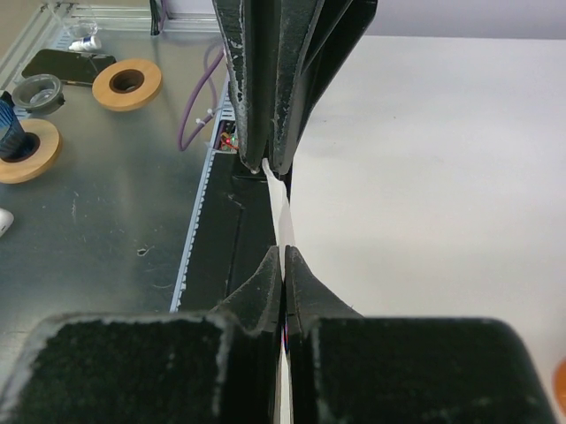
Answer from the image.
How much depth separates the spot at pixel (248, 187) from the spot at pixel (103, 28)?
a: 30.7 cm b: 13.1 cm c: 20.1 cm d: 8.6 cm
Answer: c
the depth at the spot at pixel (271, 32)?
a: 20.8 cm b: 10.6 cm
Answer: b
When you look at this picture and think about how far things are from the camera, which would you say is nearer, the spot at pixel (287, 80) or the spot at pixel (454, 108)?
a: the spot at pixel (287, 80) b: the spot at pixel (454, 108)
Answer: a
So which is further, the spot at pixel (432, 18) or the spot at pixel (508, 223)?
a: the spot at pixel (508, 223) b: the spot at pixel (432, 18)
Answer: b
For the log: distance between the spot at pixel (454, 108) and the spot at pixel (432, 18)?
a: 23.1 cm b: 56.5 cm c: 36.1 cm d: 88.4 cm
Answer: a
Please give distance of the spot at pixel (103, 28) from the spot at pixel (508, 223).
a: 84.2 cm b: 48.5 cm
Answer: a
